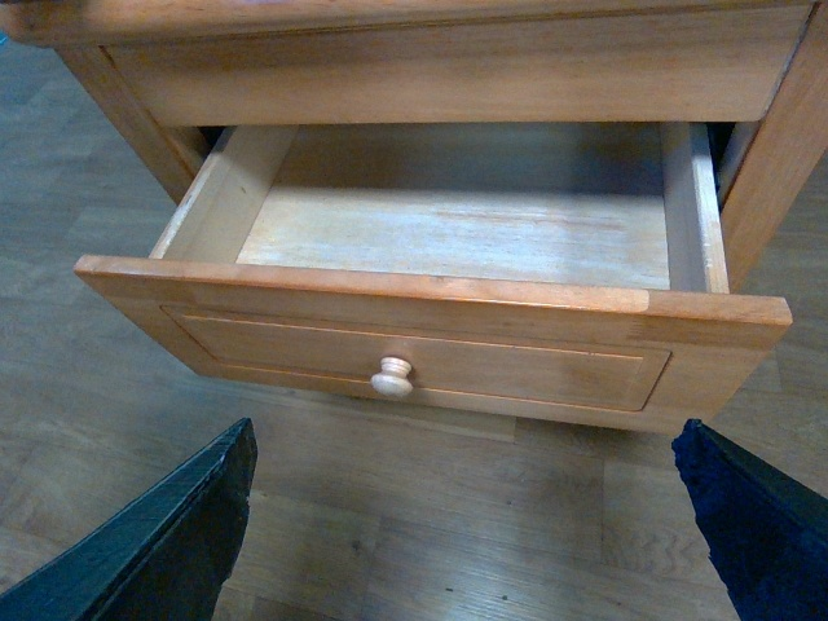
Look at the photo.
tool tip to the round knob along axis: 6.5 inches
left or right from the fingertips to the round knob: left
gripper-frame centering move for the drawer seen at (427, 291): left 0.1 inches / down 1.7 inches
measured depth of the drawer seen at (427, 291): 9.6 inches
